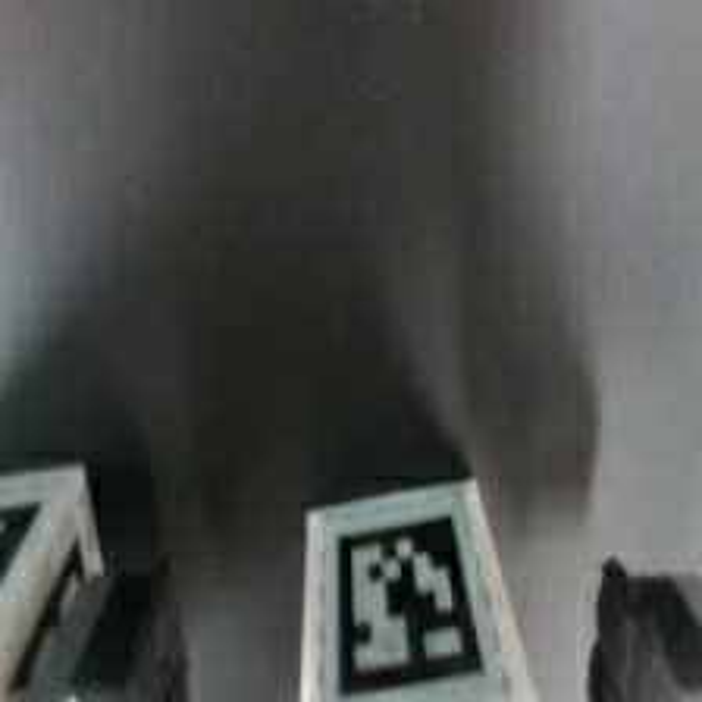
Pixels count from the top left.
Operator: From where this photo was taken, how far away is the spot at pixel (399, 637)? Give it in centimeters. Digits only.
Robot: 7.1
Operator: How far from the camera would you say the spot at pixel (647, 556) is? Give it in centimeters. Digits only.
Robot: 9.5
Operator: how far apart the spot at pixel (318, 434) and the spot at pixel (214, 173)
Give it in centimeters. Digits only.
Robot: 3.0
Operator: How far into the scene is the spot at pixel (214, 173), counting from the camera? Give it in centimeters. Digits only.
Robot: 7.5
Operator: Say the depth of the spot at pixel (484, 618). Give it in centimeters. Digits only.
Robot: 7.1
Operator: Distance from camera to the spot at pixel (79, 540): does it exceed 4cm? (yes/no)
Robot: Yes.
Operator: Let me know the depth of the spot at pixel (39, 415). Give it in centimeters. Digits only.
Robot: 8.3
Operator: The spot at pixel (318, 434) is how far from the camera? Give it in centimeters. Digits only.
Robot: 8.6
